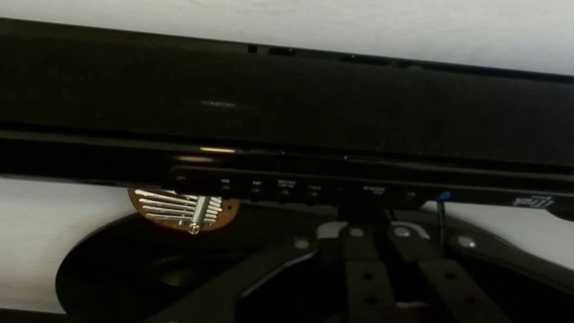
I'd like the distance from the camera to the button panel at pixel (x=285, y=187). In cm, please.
I'd estimate 17.2 centimeters.
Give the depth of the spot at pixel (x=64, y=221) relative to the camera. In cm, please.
About 27.7 centimeters.
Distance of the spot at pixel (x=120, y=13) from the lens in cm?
21.4 centimeters from the camera.
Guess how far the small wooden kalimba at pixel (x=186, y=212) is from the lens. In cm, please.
That's 24.0 centimeters.
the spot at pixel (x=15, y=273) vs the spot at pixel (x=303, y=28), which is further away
Looks like the spot at pixel (x=15, y=273).
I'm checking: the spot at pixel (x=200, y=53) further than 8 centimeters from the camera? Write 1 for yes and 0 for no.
1
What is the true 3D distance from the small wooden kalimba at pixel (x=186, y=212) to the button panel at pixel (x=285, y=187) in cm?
Estimated: 9.4 centimeters.
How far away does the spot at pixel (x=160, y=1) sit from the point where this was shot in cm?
Estimated at 21.2 centimeters.
